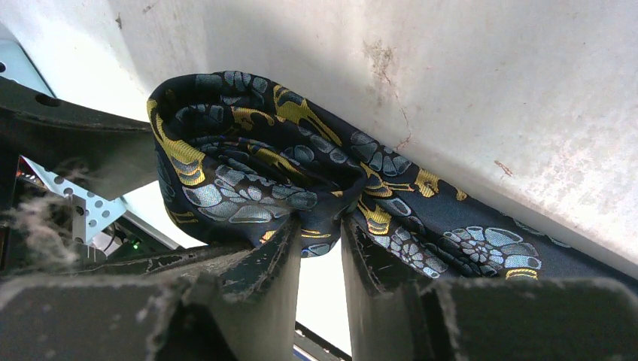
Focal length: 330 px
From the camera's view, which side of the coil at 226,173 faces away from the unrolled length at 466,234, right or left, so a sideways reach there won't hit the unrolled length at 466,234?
Left
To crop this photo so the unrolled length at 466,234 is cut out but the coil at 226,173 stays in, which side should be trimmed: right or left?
Right
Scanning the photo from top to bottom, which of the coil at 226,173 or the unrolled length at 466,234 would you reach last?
The unrolled length
